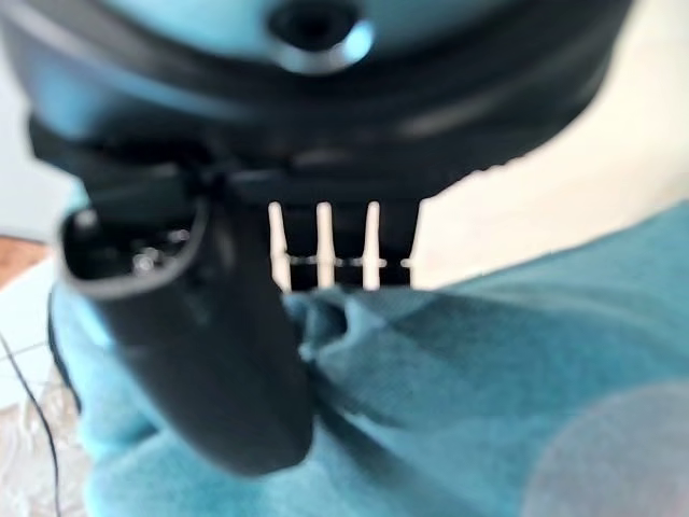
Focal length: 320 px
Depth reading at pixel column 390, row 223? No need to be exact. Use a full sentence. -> Pixel column 390, row 223 sits 123 mm from the camera.
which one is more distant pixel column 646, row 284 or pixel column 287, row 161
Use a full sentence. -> In terms of distance to the camera, between pixel column 646, row 284 and pixel column 287, row 161 the larger belongs to pixel column 646, row 284.
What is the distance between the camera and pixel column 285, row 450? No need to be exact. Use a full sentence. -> Relative to the camera, pixel column 285, row 450 sits at a depth of 101 mm.
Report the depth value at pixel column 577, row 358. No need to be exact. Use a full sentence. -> In this image, the depth of pixel column 577, row 358 is roughly 107 mm.
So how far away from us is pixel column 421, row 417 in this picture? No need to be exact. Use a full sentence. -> Along the camera's viewing axis, pixel column 421, row 417 is 108 mm out.
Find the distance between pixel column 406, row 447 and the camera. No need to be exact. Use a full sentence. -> As far as I can tell, pixel column 406, row 447 is 110 mm from the camera.
